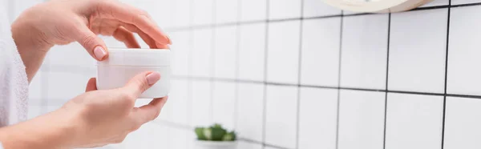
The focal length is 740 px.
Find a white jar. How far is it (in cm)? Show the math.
Position in the image: (133, 67)
Edges: (97, 69), (170, 70)
Size in pixels = sqrt((170 - 97)**2 + (70 - 69)**2) = 73 px
Real size ~ 8.5 cm
Depth = focal length * real size / size in pixels = 740 * 8.5 / 73 = 86.2 cm
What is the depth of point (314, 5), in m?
1.035
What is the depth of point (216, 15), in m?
1.254
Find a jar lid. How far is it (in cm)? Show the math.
Position in the image: (137, 57)
Edges: (97, 62), (170, 57)
Size in pixels = sqrt((170 - 97)**2 + (62 - 57)**2) = 73 px
Real size ~ 8.5 cm
Depth = focal length * real size / size in pixels = 740 * 8.5 / 73 = 86.2 cm
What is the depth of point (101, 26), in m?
1.025
